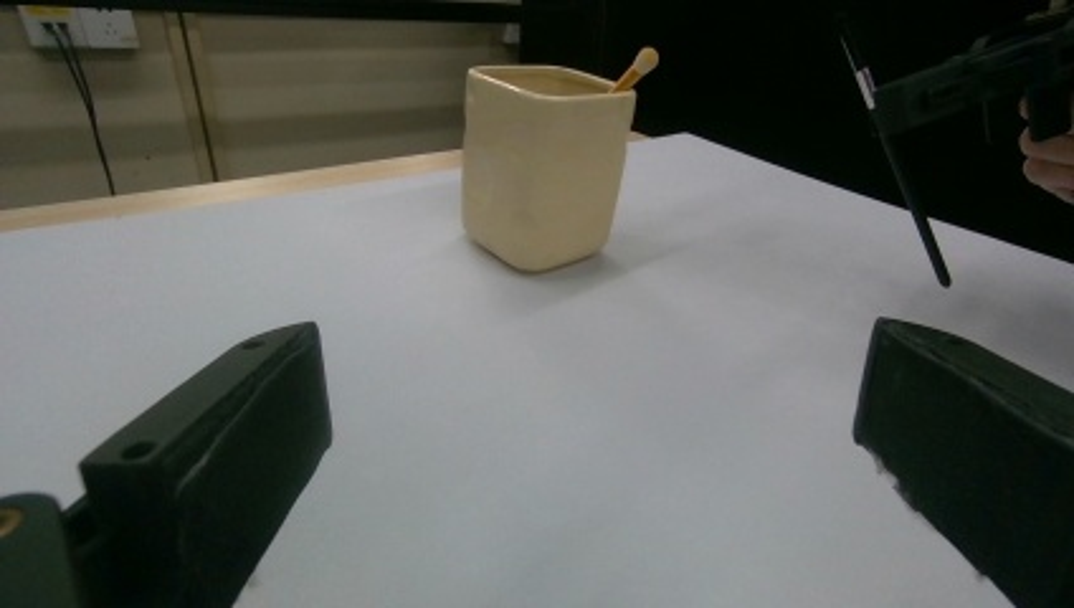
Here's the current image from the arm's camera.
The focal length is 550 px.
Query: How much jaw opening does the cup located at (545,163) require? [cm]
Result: 9.8 cm
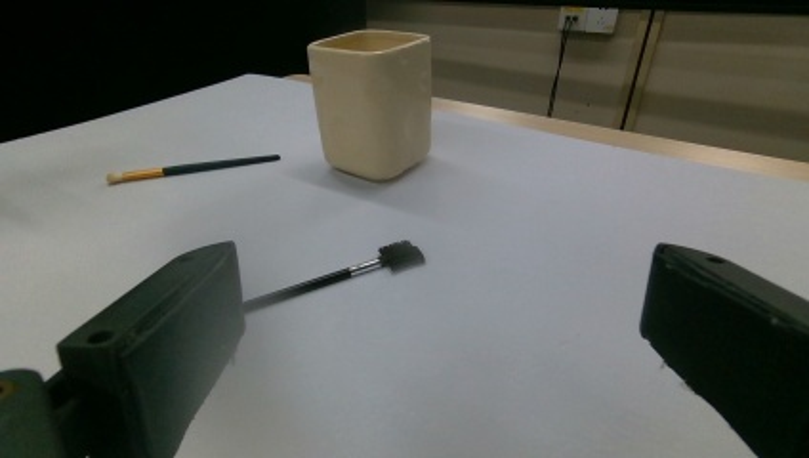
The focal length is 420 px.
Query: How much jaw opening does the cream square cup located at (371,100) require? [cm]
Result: 9.8 cm
